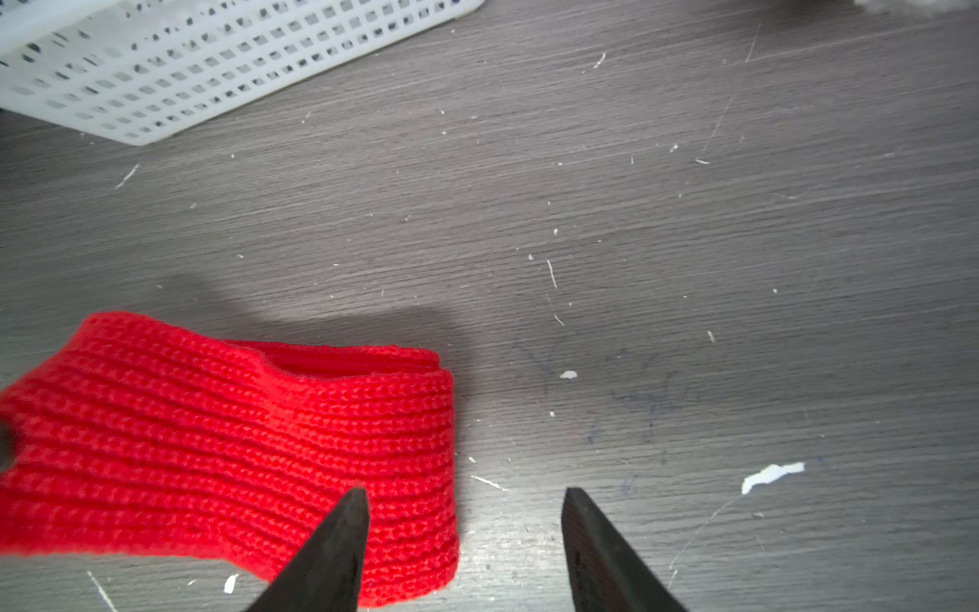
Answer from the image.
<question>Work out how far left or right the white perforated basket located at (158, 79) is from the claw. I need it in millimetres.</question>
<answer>left 172 mm</answer>
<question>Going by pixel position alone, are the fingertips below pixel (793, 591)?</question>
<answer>no</answer>
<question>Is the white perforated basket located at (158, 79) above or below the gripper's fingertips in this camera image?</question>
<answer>above</answer>
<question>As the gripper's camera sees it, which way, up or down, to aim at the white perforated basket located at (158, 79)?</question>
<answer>up</answer>
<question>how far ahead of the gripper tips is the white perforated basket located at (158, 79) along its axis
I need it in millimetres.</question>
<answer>around 150 mm</answer>
